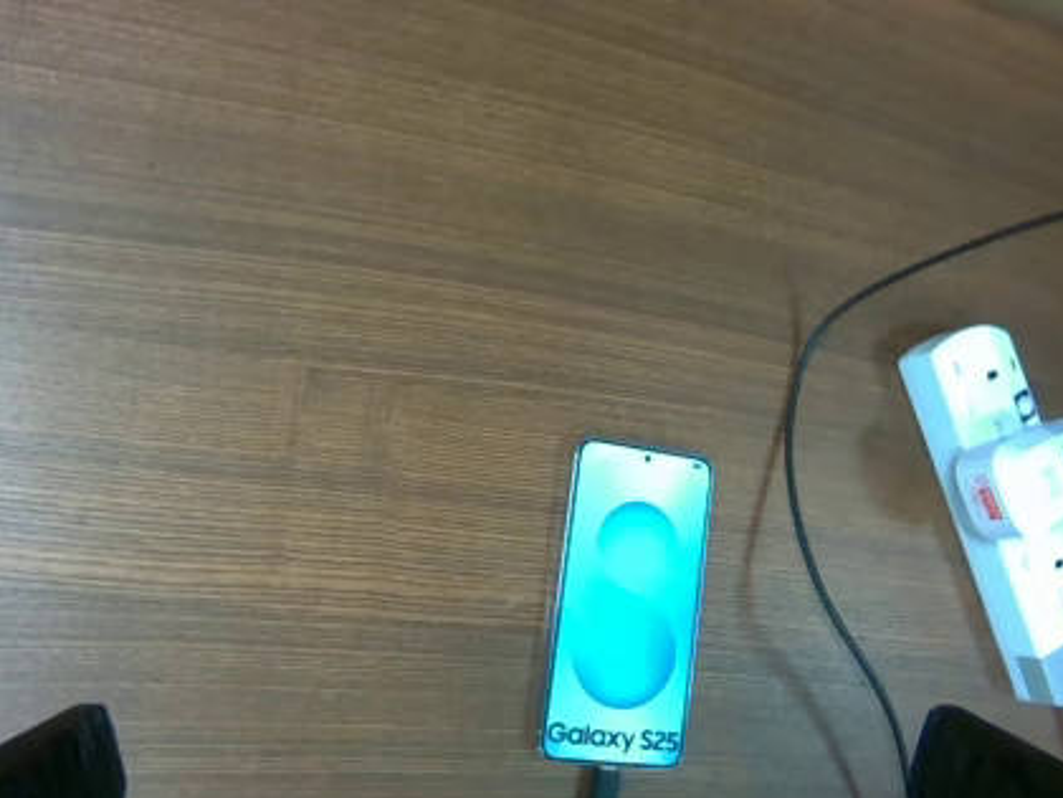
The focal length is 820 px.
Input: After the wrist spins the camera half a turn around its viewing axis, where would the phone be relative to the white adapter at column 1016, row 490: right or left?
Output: right
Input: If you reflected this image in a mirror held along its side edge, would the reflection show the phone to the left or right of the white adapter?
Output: right
